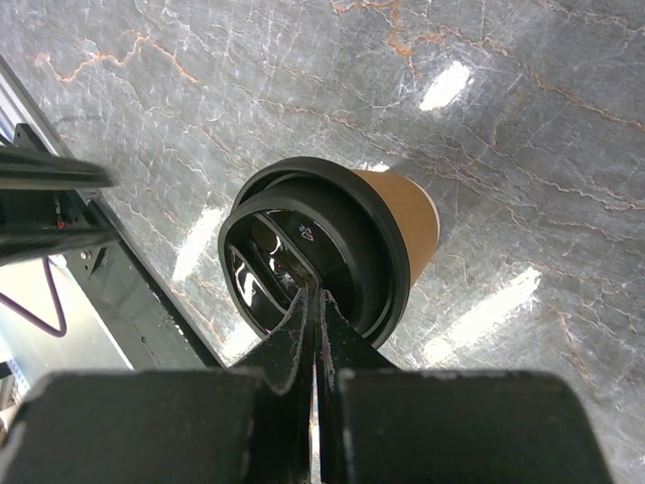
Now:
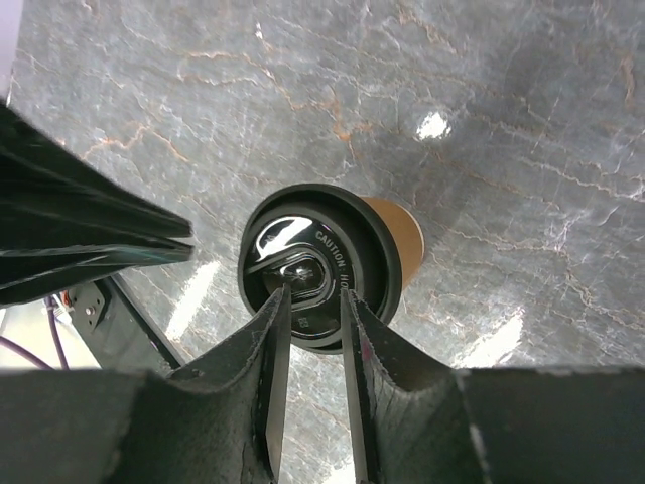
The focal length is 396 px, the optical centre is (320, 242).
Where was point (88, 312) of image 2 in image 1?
[83, 256]
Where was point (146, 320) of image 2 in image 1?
[147, 268]
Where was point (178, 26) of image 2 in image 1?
out of view
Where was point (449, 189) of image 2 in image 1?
[547, 124]
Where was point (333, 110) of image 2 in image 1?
[390, 12]
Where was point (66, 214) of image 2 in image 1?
moved
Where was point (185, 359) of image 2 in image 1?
[192, 316]
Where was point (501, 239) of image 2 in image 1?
[613, 195]
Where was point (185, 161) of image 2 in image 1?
[194, 82]
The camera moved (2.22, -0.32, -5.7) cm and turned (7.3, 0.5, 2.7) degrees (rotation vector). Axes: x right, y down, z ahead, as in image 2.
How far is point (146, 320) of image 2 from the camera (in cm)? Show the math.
Match in image 1: (147, 268)
Lens distortion: small
Without the rotation = (147, 268) rotated by (-7.3, -0.5, -2.7) degrees = (142, 328)
Shift in y = 328 - 320 = 8 px, too small to triangulate
Depth by eye ≈ 45.1 cm
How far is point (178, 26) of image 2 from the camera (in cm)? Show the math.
Match in image 1: out of view, so can't triangulate
Depth by eye ≈ 35.4 cm
